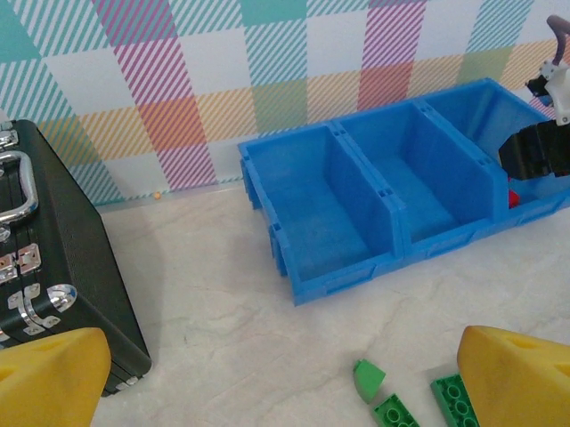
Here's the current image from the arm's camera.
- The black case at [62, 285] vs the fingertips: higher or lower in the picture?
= Higher
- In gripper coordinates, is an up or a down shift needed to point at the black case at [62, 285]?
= down
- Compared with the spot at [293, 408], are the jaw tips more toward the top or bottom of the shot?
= Top
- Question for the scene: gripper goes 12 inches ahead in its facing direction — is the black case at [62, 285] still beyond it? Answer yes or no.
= No
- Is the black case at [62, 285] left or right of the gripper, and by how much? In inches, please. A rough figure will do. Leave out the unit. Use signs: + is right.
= -7
